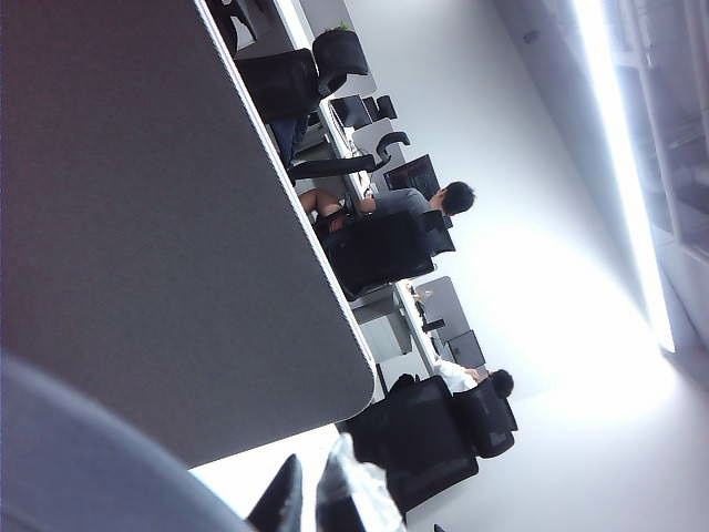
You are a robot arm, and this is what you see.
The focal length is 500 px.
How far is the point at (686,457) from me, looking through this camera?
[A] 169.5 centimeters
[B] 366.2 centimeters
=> B
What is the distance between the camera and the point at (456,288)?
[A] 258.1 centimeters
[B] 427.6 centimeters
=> B
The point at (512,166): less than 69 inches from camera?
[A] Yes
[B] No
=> B
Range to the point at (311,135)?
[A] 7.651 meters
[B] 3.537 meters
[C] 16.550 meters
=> B
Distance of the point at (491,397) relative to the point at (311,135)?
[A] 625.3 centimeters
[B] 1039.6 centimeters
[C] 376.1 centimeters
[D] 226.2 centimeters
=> D
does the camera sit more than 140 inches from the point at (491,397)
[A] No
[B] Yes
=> A
